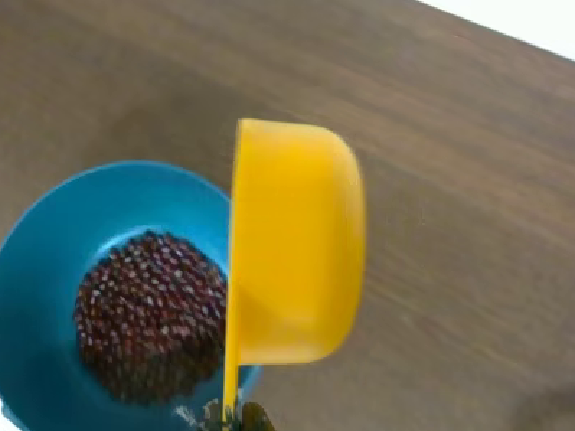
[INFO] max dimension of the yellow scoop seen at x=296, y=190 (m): 0.06
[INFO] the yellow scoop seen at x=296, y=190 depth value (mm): 104
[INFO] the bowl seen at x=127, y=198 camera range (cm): 30
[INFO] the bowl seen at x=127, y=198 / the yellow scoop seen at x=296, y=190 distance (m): 0.22
